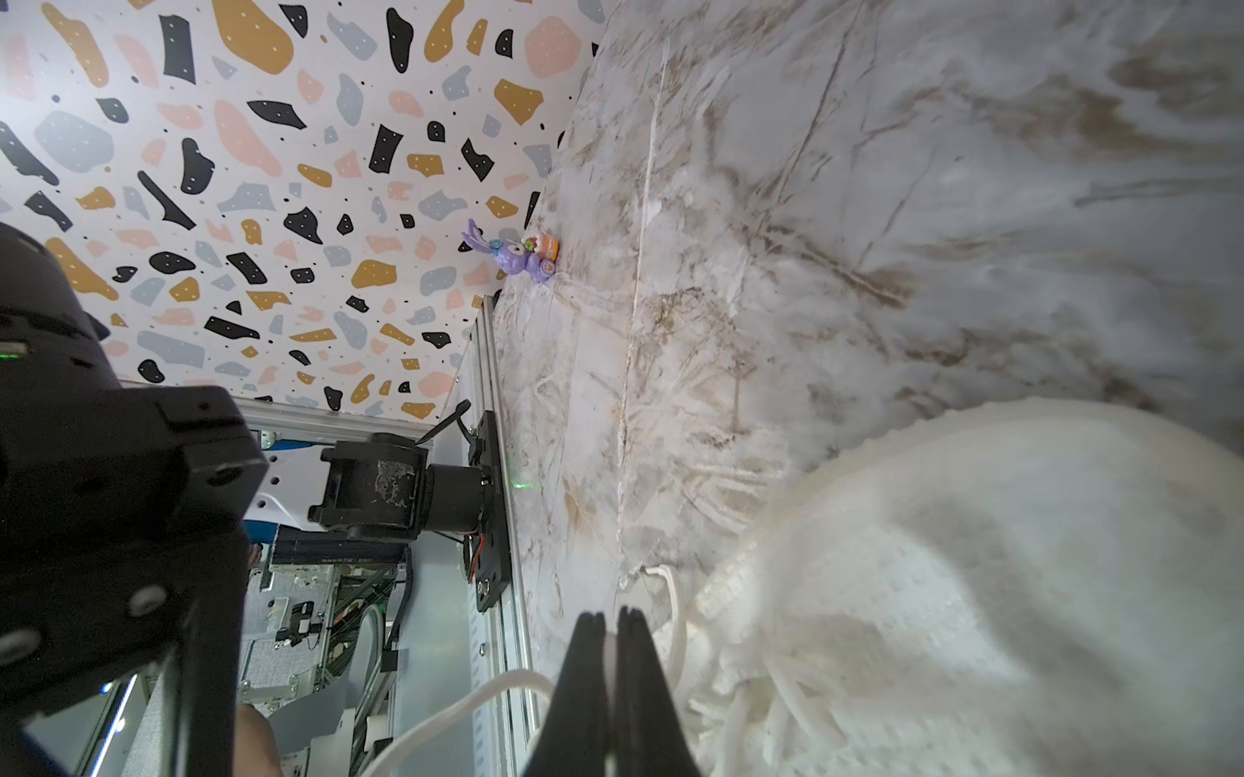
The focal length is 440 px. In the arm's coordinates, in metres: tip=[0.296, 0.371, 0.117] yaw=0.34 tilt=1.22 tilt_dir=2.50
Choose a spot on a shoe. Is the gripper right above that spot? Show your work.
Shoe: pixel (976, 577)
Going straight down, the gripper lands at: (775, 627)
Offset right in the image: about 0.046 m
Offset up in the image: about 0.010 m
Image right, in the arm's axes = (cos(yaw), sin(yaw)) = (cos(0.34), sin(0.34)) = (0.943, 0.333)
Image up, in the arm's axes = (-sin(yaw), cos(yaw)) = (-0.333, 0.943)
Move = offset right * image right + offset up * image up = 0.046 * (0.943, 0.333) + 0.010 * (-0.333, 0.943) = (0.040, 0.025) m
Target = tip + move = (0.296, 0.371) + (0.040, 0.025) = (0.336, 0.396) m
Length of the move = sqrt(0.040^2 + 0.025^2) = 0.047 m
Lined up (within 0.02 m)? 0.047 >= 0.02, so no
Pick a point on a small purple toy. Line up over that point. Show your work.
Small purple toy: pixel (514, 259)
Going straight down, the gripper lands at: (775, 627)
Offset right in the image: about -0.247 m
Offset up in the image: about 0.287 m
Image right, in the arm's axes = (cos(yaw), sin(yaw)) = (cos(0.34), sin(0.34)) = (0.943, 0.333)
Image up, in the arm's axes = (-sin(yaw), cos(yaw)) = (-0.333, 0.943)
Move = offset right * image right + offset up * image up = -0.247 * (0.943, 0.333) + 0.287 * (-0.333, 0.943) = (-0.328, 0.188) m
Target = tip + move = (0.296, 0.371) + (-0.328, 0.188) = (-0.032, 0.559) m
Length of the move = sqrt((-0.328)^2 + 0.188^2) = 0.378 m
Lined up already (within 0.02 m)? 0.378 >= 0.02, so no
